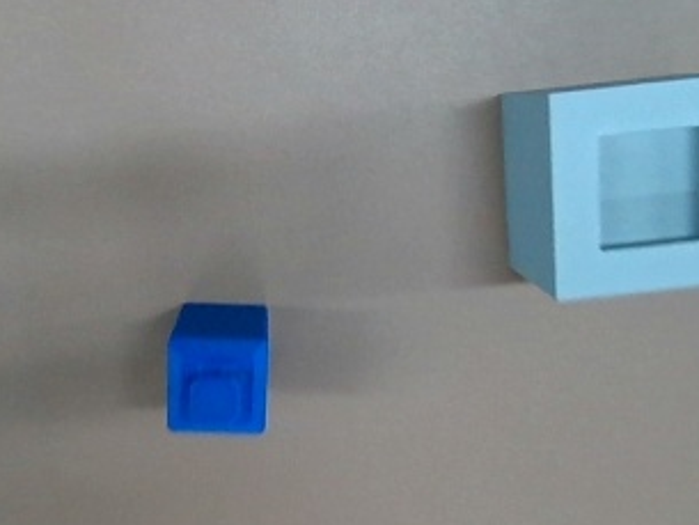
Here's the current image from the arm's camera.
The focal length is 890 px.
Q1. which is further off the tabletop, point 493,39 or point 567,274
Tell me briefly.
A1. Point 567,274 is higher.

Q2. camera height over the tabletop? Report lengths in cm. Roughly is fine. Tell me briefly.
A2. The camera is at 45 centimetres.

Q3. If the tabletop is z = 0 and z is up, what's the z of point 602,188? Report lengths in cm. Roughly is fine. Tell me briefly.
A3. It's 7 centimetres up.

